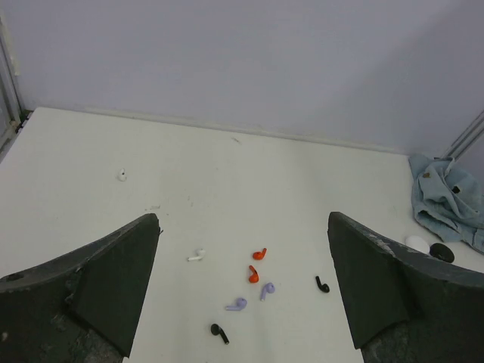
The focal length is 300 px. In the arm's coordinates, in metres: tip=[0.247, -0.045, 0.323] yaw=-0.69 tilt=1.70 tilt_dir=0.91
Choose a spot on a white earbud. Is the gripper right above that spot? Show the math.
White earbud: pixel (198, 257)
Going straight down, the gripper lands: below the image
Gap right in the image: about 0.004 m
Gap up in the image: about 0.172 m
Image right, in the arm's axes = (cos(yaw), sin(yaw)) = (cos(-0.69), sin(-0.69)) = (0.771, -0.637)
Image up, in the arm's axes = (-sin(yaw), cos(yaw)) = (0.637, 0.771)
Move = gap right * image right + gap up * image up = 0.004 * (0.771, -0.637) + 0.172 * (0.637, 0.771) = (0.113, 0.130) m
New position = tip + move = (0.247, -0.045) + (0.113, 0.130) = (0.360, 0.085) m
Distance to move = sqrt(0.113^2 + 0.130^2) = 0.172 m
Lined up (within 0.02 m)? 0.172 >= 0.02, so no
